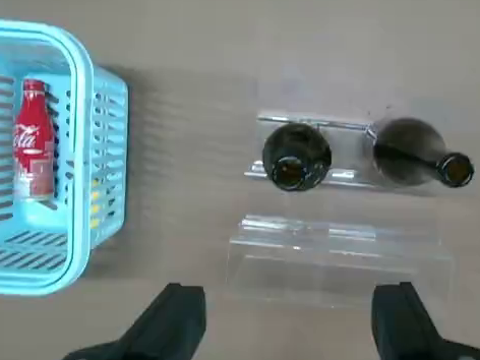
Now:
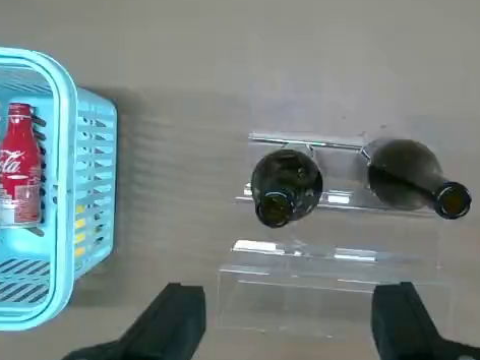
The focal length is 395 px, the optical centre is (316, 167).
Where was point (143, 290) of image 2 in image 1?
[153, 263]
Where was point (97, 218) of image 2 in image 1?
[109, 192]
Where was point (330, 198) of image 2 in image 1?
[335, 176]
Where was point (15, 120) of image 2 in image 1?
[30, 95]
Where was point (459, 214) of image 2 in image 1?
[463, 182]
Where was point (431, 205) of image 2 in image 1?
[436, 176]
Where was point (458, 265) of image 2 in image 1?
[458, 243]
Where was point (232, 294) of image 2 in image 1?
[239, 268]
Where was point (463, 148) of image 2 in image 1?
[465, 130]
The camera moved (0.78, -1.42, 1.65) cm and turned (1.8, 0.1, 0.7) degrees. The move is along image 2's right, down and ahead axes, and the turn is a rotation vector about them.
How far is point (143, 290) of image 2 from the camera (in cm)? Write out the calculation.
Same point in image 1: (153, 263)
Lens distortion: small
Without the rotation = (153, 263) rotated by (-1.8, -0.1, -0.7) degrees = (152, 278)
Disparity in y = 278 - 290 = -12 px
Pixels from centre = 278 - 167 = 111 px
Depth = (focal length * move down - pixels from centre * move ahead) / disparity = (395 * (-1.42) - 111 * 1.65) / (-12) = (-560.9 - 183.15) / (-12) = -744.05 / (-12) = 62.0 cm
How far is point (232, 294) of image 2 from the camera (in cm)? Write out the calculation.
Same point in image 1: (239, 268)
Lens distortion: small
Without the rotation = (239, 268) rotated by (-1.8, -0.1, -0.7) degrees = (239, 282)
Disparity in y = 282 - 294 = -12 px
Pixels from centre = 282 - 167 = 115 px
Depth = (focal length * move down - pixels from centre * move ahead) / disparity = (395 * (-1.42) - 115 * 1.65) / (-12) = (-560.9 - 189.75) / (-12) = -750.65 / (-12) = 62.6 cm
